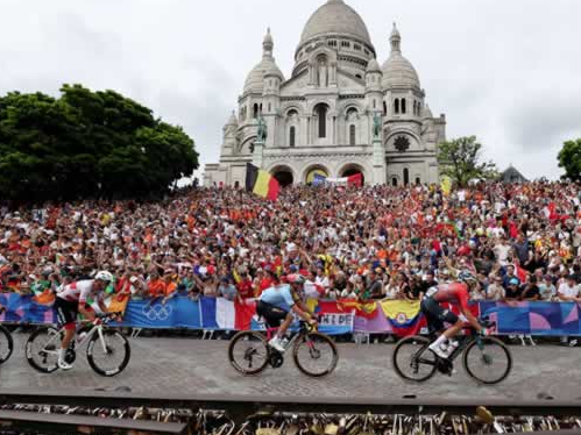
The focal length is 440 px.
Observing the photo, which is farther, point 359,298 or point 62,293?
point 359,298

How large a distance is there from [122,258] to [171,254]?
6.19 ft

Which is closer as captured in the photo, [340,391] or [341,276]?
[340,391]

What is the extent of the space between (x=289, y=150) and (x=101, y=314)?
4811 centimetres

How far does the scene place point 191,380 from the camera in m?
7.41

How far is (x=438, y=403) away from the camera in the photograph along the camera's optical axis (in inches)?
101

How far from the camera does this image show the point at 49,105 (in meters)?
34.0

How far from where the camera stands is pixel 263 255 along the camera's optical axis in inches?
627

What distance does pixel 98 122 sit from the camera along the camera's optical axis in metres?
40.1

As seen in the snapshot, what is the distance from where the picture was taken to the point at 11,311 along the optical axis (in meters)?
13.2

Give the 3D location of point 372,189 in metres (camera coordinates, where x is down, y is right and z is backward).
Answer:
(-2.05, 5.86, -30.98)

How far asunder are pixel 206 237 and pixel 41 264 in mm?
6036

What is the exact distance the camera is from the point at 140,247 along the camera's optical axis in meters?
18.6

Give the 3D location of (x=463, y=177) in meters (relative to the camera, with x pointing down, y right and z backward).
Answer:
(-5.04, 21.74, -53.30)

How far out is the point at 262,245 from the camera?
59.6ft

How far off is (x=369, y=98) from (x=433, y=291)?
181ft

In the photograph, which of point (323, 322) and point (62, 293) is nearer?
point (62, 293)

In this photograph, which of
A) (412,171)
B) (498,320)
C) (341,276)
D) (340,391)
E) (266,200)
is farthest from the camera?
(412,171)

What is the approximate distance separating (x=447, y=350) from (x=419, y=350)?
1.47ft

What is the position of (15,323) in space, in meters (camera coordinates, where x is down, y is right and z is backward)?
(2.96, -7.62, -13.05)

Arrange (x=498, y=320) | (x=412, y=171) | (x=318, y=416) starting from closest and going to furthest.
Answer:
(x=318, y=416)
(x=498, y=320)
(x=412, y=171)

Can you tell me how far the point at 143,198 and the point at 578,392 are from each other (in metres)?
34.3

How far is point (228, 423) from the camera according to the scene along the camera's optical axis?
2803 mm
